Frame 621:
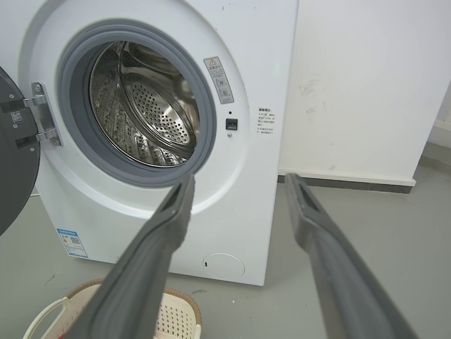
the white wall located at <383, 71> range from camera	84.0cm
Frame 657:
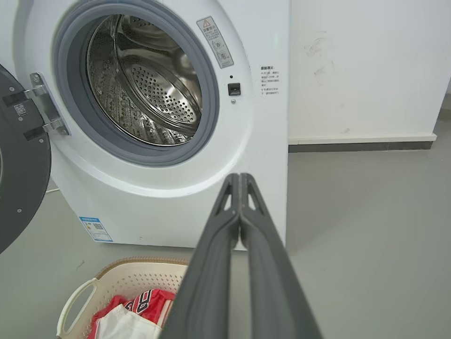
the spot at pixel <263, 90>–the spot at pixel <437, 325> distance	63.0cm
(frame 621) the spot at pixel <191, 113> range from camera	84.2cm
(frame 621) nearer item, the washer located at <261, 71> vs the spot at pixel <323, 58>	the washer located at <261, 71>
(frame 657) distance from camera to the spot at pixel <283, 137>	44.0cm
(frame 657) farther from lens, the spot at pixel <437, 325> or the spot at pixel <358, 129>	the spot at pixel <358, 129>
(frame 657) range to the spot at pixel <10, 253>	82.8cm
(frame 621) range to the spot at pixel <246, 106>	41.6cm
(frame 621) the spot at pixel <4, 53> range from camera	44.6cm
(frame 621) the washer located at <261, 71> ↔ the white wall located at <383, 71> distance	74.1cm
